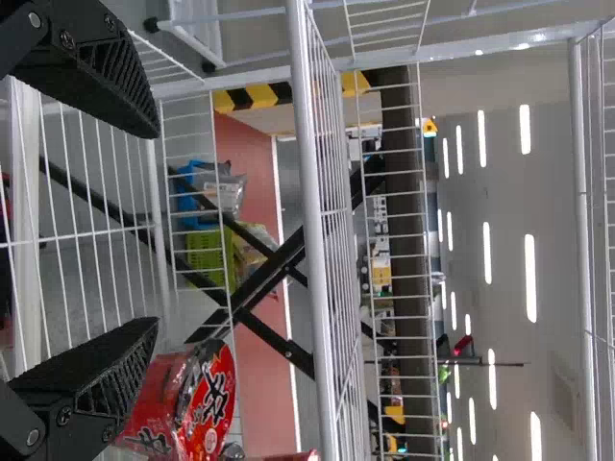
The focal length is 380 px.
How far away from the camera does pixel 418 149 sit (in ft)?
1.527

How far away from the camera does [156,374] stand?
39.8cm

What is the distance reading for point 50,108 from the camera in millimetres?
547

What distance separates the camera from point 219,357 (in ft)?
1.510

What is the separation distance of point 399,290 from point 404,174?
0.150 meters

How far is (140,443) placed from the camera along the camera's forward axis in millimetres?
388

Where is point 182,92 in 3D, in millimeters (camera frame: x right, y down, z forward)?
(-170, -183, 512)

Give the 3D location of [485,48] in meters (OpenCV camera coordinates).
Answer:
(0.209, -0.209, 0.438)

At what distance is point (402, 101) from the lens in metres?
0.466

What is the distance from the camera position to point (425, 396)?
0.492 m

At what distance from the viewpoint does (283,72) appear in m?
0.488

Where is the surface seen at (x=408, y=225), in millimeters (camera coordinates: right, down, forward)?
(129, -2, 478)

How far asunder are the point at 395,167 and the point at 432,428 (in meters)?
0.348

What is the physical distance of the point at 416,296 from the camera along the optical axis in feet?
1.577
